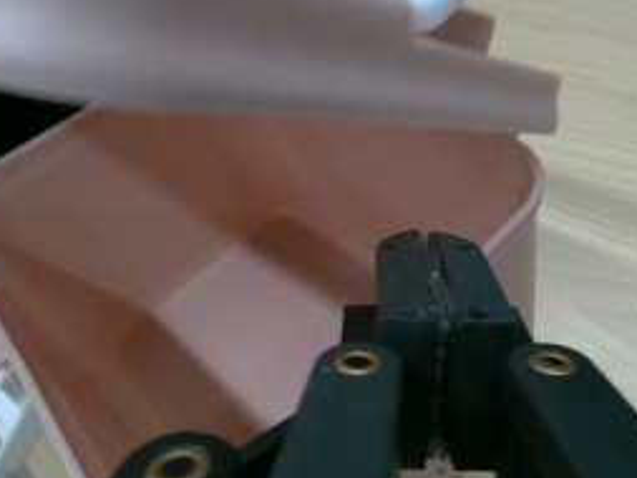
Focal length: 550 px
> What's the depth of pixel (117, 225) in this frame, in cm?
It's roughly 31.3 centimeters from the lens.
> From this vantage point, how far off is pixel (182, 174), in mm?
It's about 326 millimeters away.
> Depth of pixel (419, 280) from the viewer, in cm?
Looks like 9.2 centimeters.
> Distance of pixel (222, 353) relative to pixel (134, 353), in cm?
5.6 centimeters or so.
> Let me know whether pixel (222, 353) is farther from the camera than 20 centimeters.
Yes
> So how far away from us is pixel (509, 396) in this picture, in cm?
Somewhere near 6.6 centimeters.
